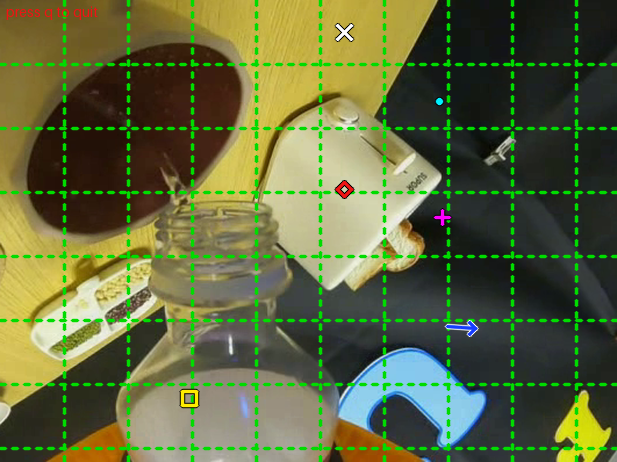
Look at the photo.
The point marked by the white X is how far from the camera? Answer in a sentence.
It's roughly 33.4 centimeters from the lens.
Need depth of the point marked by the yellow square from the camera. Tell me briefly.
About 7.8 centimeters from the camera.
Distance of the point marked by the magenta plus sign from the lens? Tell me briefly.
About 85.9 centimeters from the camera.
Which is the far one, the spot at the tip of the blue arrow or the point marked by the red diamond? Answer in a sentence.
I'd go with the spot at the tip of the blue arrow.
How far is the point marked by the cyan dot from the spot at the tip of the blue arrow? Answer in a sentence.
I'd say 67.5 centimeters.
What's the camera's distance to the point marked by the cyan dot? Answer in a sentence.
The point marked by the cyan dot sits about 96.4 centimeters away.
